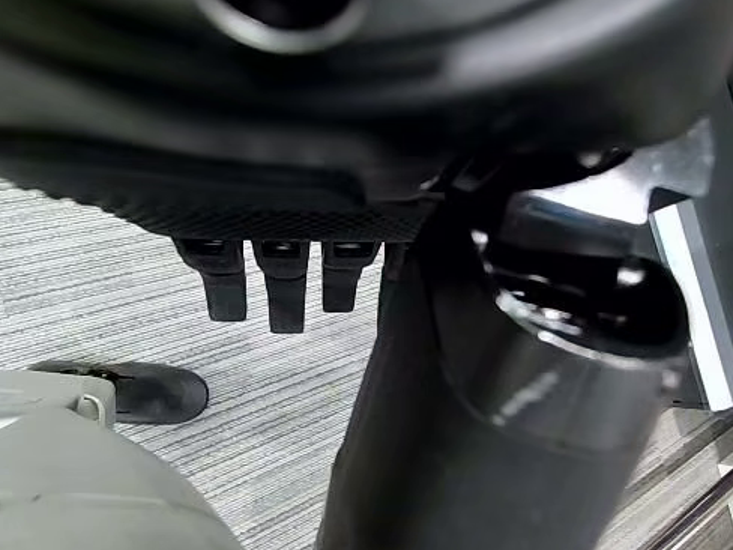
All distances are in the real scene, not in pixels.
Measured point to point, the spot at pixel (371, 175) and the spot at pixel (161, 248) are 0.555 m apart.
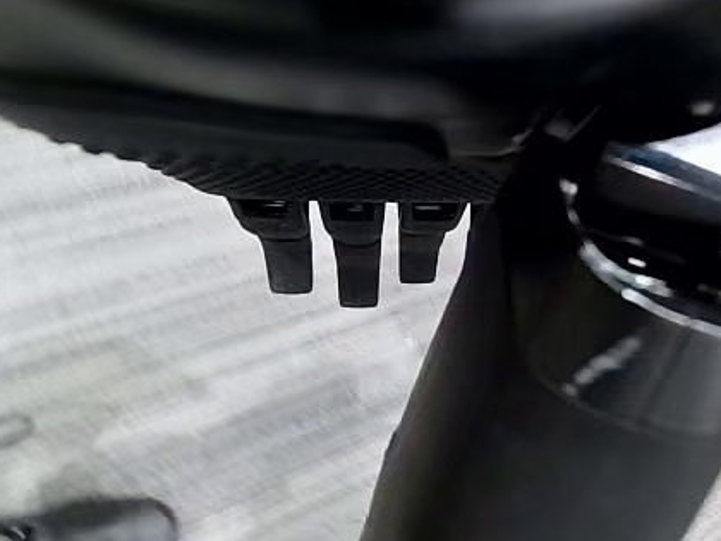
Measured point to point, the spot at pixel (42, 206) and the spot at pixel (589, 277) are 0.619 m apart.
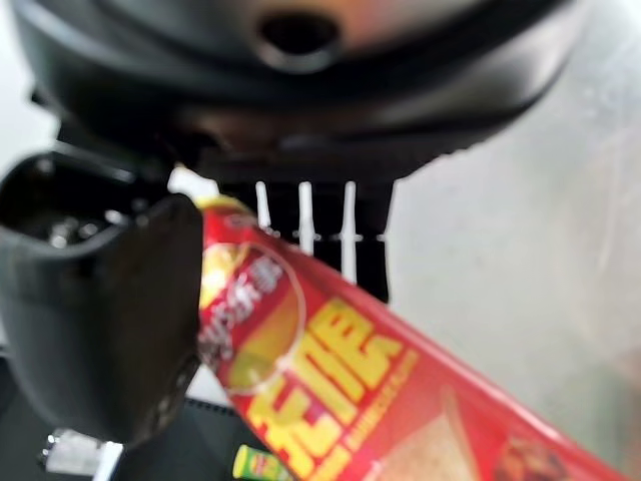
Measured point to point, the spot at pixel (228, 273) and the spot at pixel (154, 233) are 0.036 m apart.
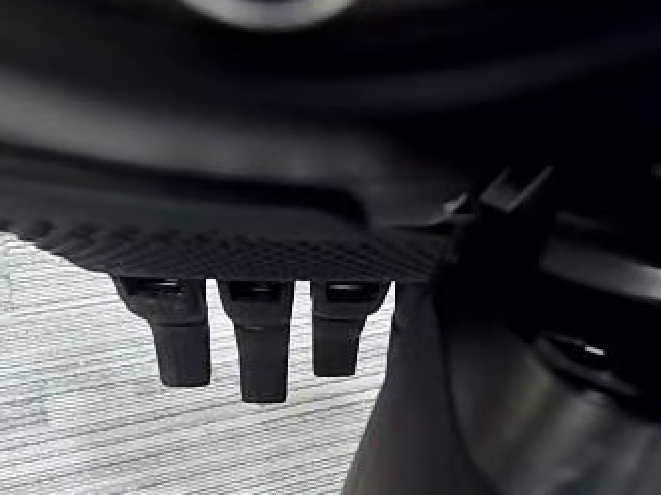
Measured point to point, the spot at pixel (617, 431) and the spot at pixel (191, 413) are 0.485 m apart.
